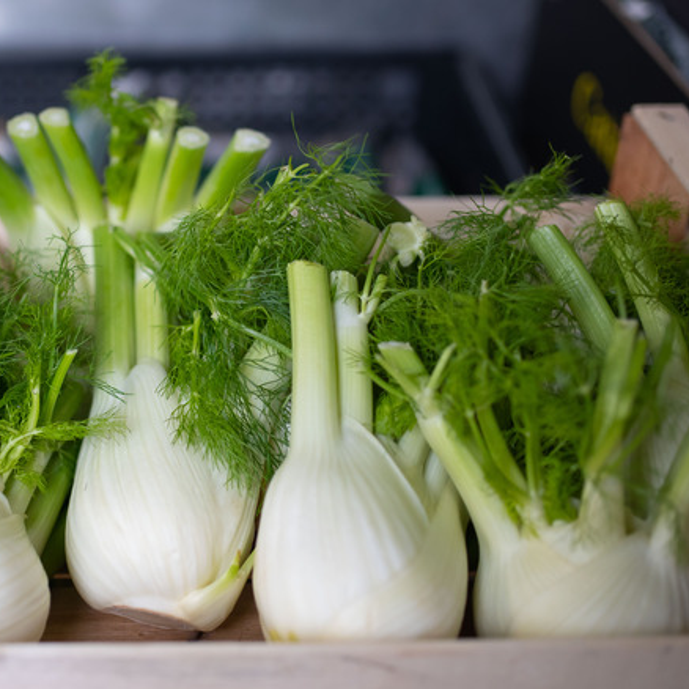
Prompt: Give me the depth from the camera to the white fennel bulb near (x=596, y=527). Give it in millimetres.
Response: Roughly 541 millimetres.

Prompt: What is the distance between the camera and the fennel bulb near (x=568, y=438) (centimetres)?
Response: The fennel bulb near (x=568, y=438) sits about 54 centimetres away.

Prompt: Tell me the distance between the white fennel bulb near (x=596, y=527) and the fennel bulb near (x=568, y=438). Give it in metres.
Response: Estimated: 0.04 metres.

